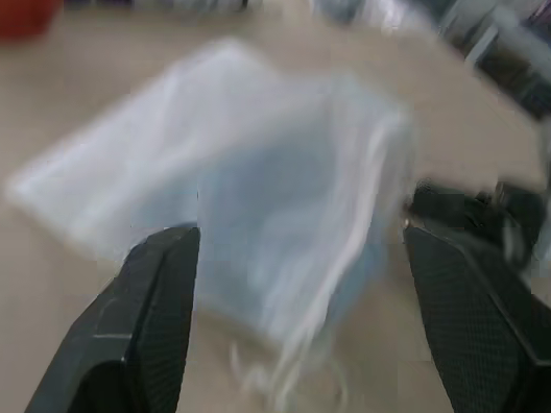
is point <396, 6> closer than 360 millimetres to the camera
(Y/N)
N
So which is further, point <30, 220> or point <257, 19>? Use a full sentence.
Between point <257, 19> and point <30, 220>, the one that lies farther from the camera is point <257, 19>.
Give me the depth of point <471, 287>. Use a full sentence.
The distance from the camera to point <471, 287> comes out to 73 millimetres.
